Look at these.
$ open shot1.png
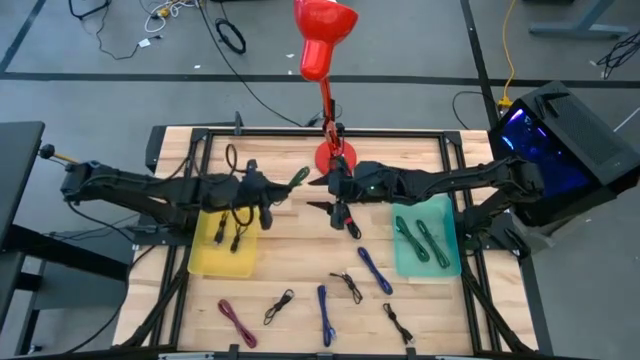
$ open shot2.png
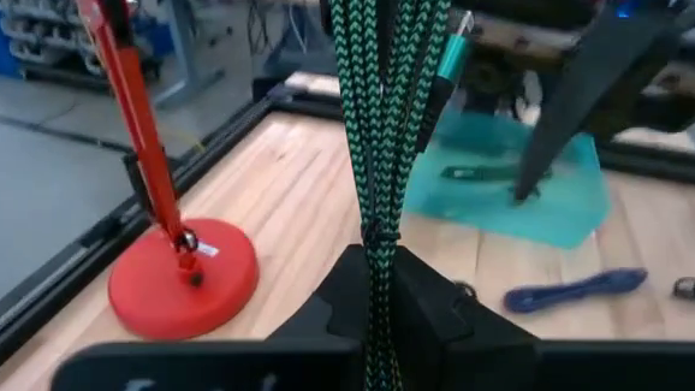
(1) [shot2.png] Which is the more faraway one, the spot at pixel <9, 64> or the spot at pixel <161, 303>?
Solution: The spot at pixel <9, 64>
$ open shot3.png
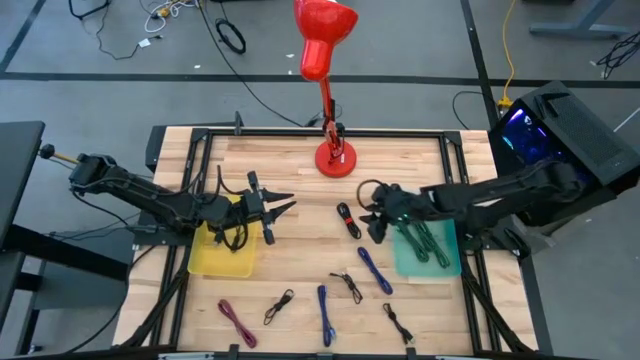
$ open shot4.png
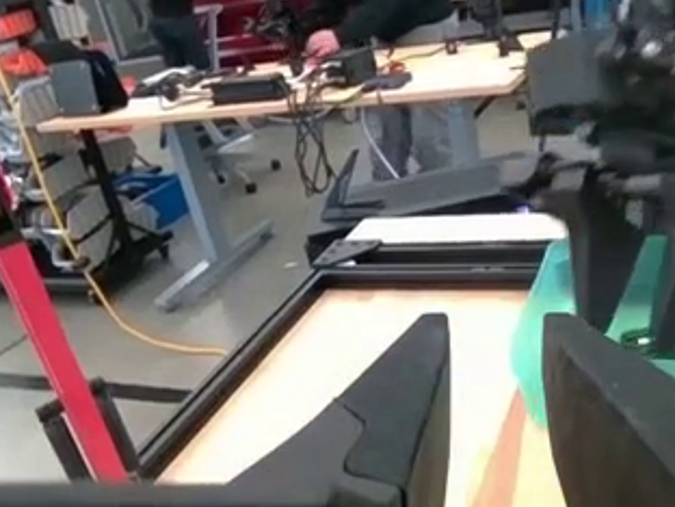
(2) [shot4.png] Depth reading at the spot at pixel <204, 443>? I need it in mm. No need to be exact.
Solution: 586 millimeters
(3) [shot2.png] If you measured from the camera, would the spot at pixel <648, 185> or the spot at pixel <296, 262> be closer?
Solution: The spot at pixel <296, 262>
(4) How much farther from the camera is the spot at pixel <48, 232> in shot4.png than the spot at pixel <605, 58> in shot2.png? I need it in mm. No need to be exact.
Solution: 2922 millimeters
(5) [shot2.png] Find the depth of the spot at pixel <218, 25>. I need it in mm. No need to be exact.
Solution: 3871 millimeters
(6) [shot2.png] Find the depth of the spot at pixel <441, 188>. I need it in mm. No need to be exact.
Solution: 464 millimeters
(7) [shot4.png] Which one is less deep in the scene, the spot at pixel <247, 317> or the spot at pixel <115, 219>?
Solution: The spot at pixel <247, 317>
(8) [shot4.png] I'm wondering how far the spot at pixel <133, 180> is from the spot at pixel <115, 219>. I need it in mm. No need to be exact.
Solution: 291 millimeters
